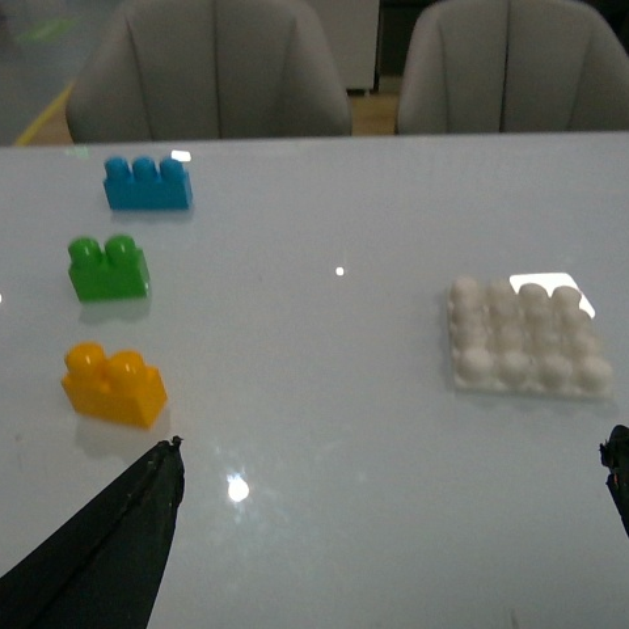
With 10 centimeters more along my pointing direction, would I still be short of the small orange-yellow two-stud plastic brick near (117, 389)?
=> yes
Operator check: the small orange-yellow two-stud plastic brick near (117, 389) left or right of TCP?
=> Hmm, left.
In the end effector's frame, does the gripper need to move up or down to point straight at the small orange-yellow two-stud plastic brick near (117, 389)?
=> Go down.
